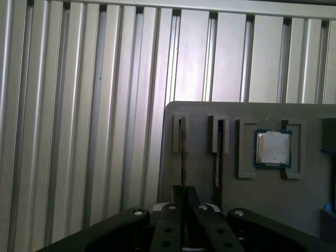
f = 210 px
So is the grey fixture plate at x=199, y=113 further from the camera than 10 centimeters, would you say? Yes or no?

yes

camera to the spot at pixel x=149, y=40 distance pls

around 22.0 centimeters

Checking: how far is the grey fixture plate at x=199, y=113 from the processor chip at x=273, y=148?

around 7.8 centimeters

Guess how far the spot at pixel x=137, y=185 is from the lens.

around 22.0 centimeters

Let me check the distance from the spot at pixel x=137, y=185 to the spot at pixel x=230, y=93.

around 13.8 centimeters

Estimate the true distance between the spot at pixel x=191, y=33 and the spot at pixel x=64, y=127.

around 16.8 centimeters

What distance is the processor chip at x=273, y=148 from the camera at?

around 19.8 centimeters

